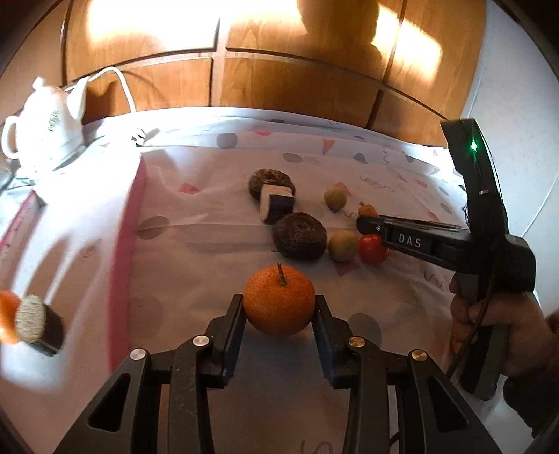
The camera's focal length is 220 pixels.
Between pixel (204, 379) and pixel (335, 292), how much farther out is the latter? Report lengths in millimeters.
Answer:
Roughly 90 mm.
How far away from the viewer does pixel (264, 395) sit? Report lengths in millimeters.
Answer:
96 mm, roughly.
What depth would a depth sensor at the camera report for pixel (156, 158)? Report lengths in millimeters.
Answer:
232 mm, roughly.
